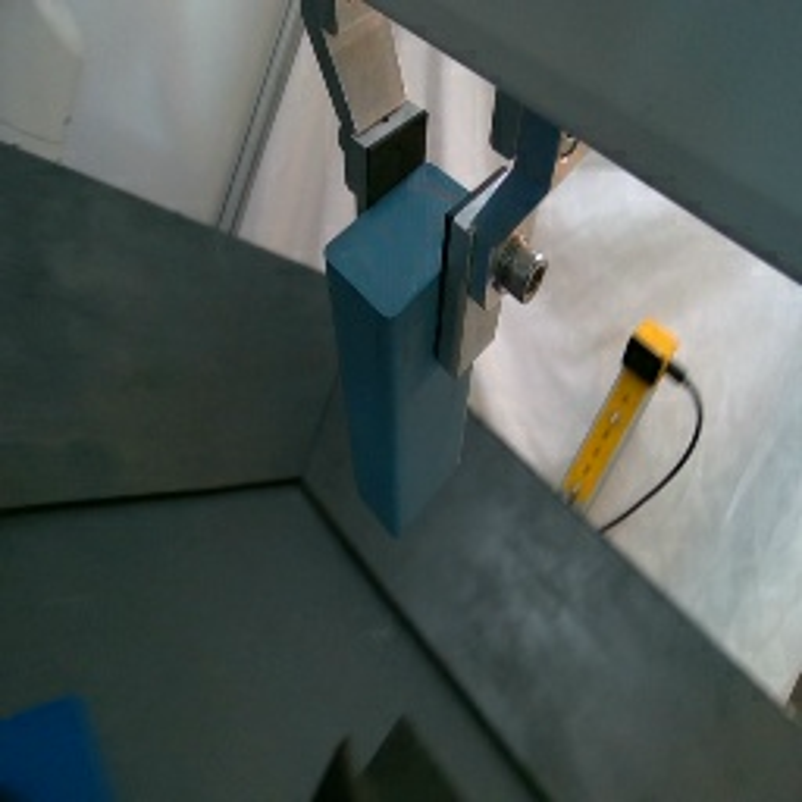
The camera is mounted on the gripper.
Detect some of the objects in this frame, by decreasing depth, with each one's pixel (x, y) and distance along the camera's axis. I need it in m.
yellow power strip: [650, 349]; 0.530 m
bright blue object: [405, 411]; 0.144 m

